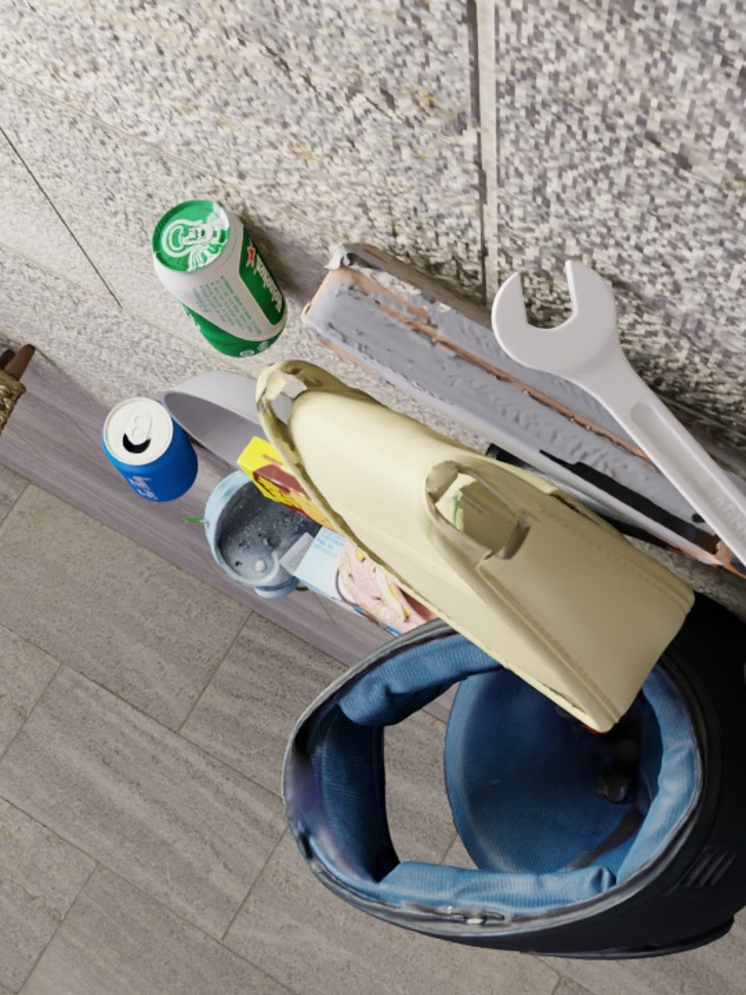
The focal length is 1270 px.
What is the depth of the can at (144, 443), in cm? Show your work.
Edge pixels: (115, 405), (185, 492)
Real size ~ 11.6 cm
Size in pixels = sqrt((185 - 115)**2 + (492 - 405)**2) = 112 px
Depth = focal length * real size / size in pixels = 1270 * 11.6 / 112 = 131.5 cm
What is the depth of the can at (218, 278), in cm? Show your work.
Edge pixels: (169, 209), (272, 345)
Real size ~ 9.4 cm
Size in pixels = sqrt((272 - 169)**2 + (345 - 209)**2) = 171 px
Depth = focal length * real size / size in pixels = 1270 * 9.4 / 171 = 69.8 cm
